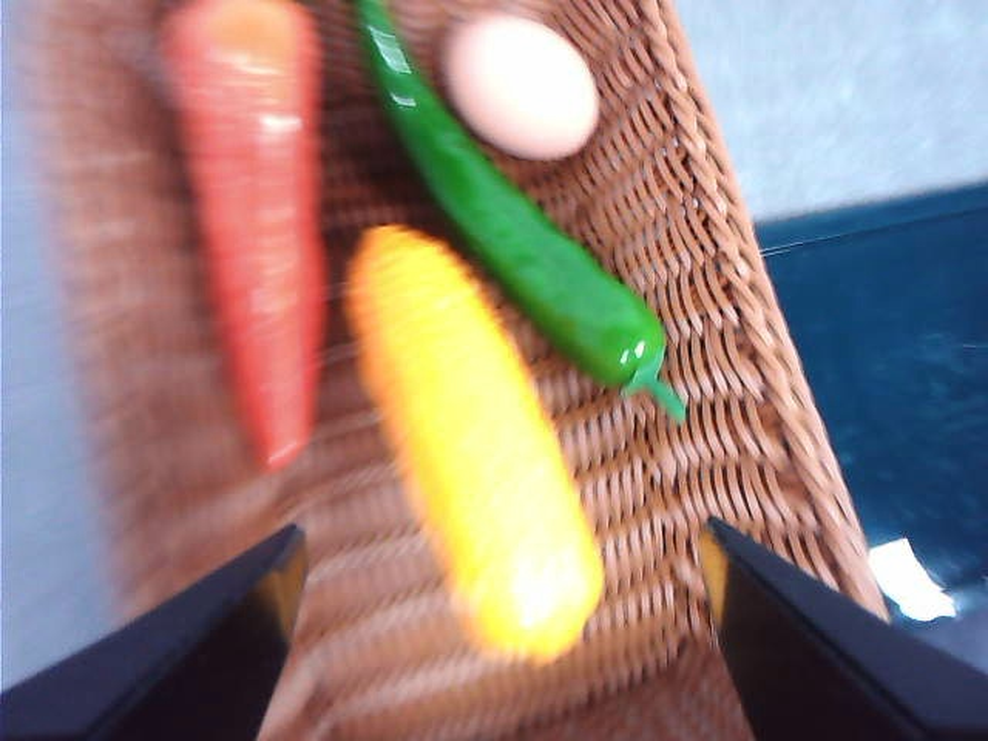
Seen from the wrist camera, the carrot at (241, 57) is offset from the fingertips by 8 centimeters to the left.
Measured along the approach axis, the fingertips are short of the pale egg-like ball at (519, 84) by 16 centimeters.
In the end effector frame, the vertical misalignment between the approach axis and the pale egg-like ball at (519, 84) is 8 centimeters up.
The side-to-side move that centers the gripper on the green pepper at (602, 324) is 3 centimeters to the right.
The approach depth from the fingertips to the basket at (382, 664) is about 8 centimeters.
With respect to the gripper tips, the lateral displacement of the basket at (382, 664) is 4 centimeters to the left.
Relative to the end effector, the corn at (468, 428) falls on the left.
